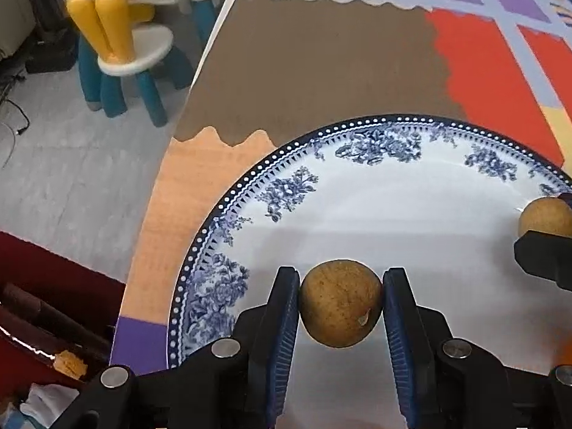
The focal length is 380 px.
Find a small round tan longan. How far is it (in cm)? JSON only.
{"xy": [340, 310], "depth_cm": 10.5}
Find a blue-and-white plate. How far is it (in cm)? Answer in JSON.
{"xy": [284, 190], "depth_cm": 16.3}
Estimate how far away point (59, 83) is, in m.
1.240
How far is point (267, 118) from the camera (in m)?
0.204
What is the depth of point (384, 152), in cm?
18.3
